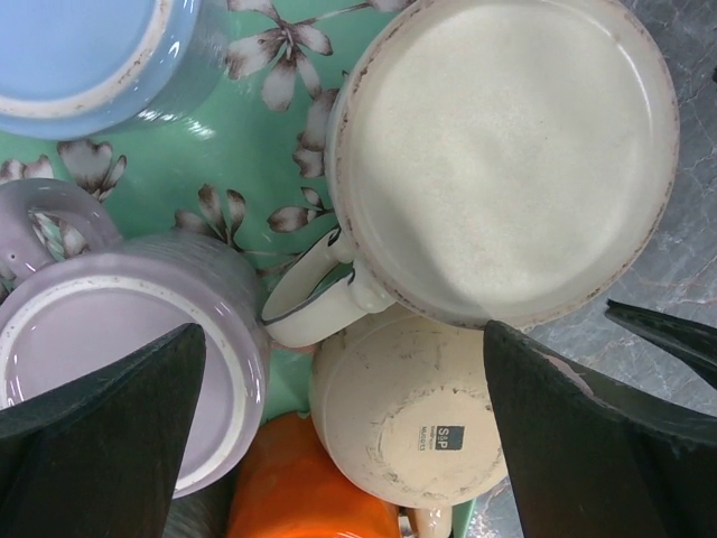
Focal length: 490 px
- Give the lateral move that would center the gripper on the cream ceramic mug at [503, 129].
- right: 46 millimeters
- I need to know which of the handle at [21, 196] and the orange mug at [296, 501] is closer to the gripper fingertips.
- the orange mug
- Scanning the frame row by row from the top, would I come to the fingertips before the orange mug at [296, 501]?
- yes
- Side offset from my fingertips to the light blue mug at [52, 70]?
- left: 88 millimeters
